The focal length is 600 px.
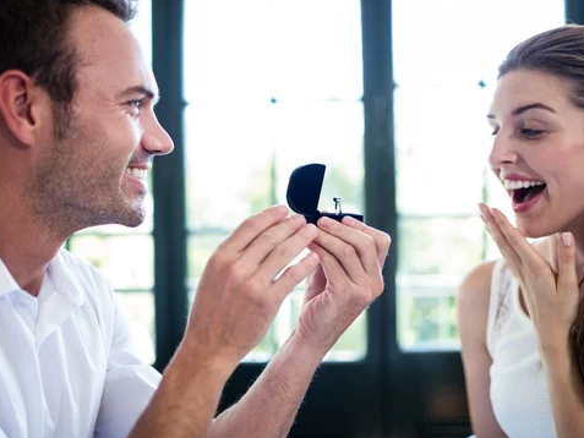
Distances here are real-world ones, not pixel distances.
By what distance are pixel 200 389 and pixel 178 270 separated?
7.21 feet

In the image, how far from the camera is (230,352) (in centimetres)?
105

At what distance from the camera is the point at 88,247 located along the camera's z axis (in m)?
3.31

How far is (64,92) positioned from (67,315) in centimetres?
46

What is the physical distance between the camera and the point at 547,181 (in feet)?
5.17

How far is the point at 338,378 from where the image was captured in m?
3.08

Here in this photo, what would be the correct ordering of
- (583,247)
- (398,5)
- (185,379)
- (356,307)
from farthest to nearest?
(398,5) > (583,247) > (356,307) > (185,379)

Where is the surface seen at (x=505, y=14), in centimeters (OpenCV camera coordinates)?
(112, -108, 314)

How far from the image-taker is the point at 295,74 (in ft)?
10.4

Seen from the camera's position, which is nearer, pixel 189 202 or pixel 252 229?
pixel 252 229

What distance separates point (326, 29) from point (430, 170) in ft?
3.02

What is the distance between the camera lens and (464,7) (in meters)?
3.14

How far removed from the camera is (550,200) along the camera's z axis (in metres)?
1.59

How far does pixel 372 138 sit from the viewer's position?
10.1 ft

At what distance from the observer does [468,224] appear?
3.16 metres

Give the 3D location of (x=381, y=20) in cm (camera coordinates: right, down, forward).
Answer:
(46, -103, 309)

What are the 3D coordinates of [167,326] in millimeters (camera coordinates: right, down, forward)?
(-651, 559, 3148)

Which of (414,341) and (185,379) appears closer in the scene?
(185,379)

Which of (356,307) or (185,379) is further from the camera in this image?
(356,307)

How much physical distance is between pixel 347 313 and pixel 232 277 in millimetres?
384

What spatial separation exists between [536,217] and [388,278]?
152 cm

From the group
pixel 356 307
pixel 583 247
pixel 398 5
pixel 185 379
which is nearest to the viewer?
pixel 185 379

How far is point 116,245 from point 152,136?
2.06m
